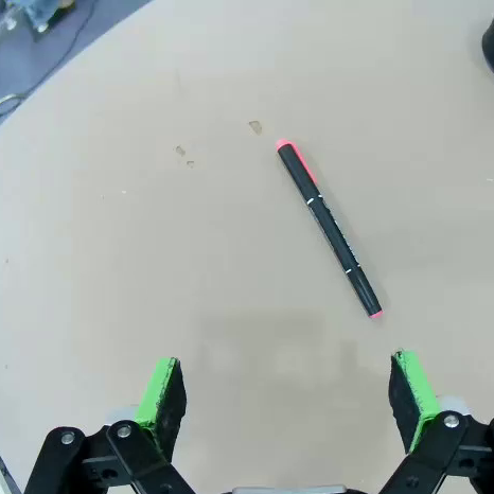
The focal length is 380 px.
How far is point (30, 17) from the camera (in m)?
1.37
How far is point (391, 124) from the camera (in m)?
0.25
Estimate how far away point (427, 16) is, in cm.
25.8
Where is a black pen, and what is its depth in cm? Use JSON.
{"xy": [306, 182], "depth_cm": 25.0}
